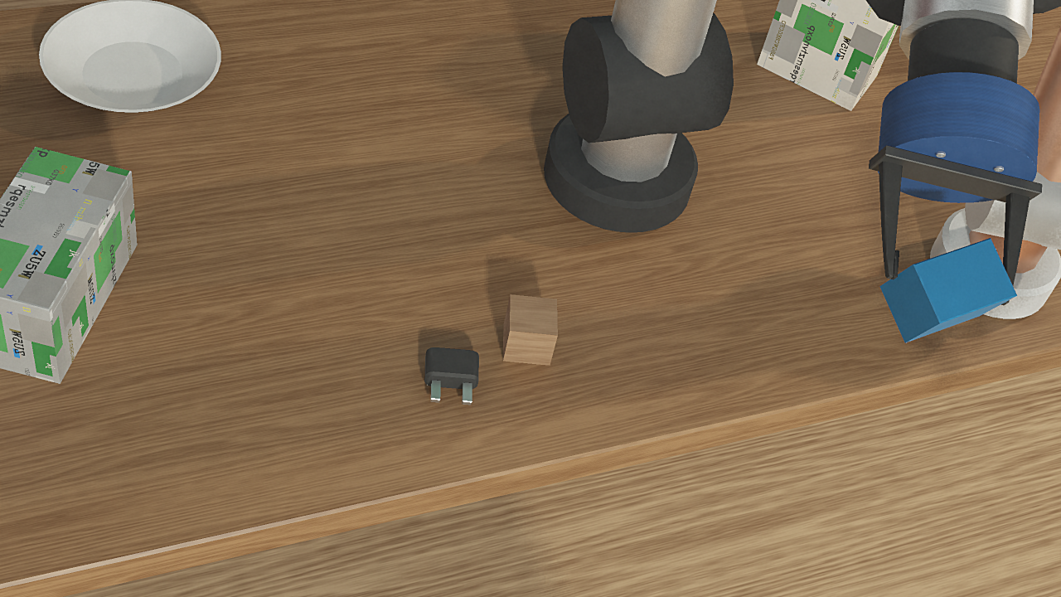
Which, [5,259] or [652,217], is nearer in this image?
[5,259]

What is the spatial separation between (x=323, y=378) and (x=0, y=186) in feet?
0.974

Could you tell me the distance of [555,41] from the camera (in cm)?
128.0

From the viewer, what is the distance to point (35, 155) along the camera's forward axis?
0.983 meters

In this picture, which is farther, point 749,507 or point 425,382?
point 749,507

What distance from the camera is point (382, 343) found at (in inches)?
40.16

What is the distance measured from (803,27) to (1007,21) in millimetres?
482

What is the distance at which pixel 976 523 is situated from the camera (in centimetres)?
176.2

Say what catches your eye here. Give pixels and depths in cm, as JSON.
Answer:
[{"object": "box", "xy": [60, 257], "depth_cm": 92.7}, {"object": "block", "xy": [947, 289], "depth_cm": 73.4}]

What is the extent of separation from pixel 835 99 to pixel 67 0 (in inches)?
52.37

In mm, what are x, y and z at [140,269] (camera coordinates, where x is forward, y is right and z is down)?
(1030, -283, -21)

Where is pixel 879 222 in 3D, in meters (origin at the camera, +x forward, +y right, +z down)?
(1.187, 0.291, -0.063)

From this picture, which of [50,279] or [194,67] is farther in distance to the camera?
[194,67]

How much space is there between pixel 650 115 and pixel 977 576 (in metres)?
0.925

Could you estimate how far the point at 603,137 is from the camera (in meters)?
1.059

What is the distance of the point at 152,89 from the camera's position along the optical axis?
1.151m

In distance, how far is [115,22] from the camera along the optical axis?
1.183m

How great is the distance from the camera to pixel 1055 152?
104.7 centimetres
